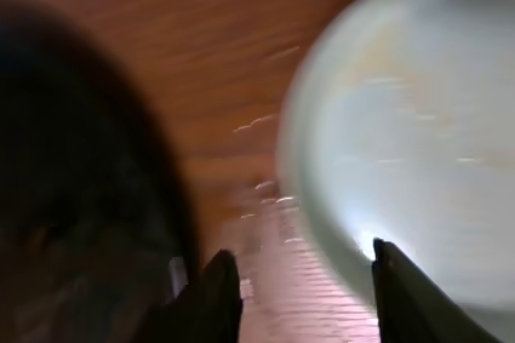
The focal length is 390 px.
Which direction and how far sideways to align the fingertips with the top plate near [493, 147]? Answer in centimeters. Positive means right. +9.7
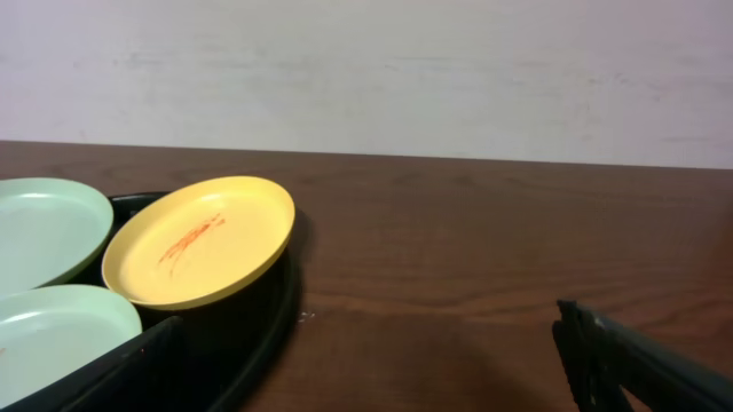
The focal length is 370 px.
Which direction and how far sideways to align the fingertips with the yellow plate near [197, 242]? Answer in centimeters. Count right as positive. -17.1
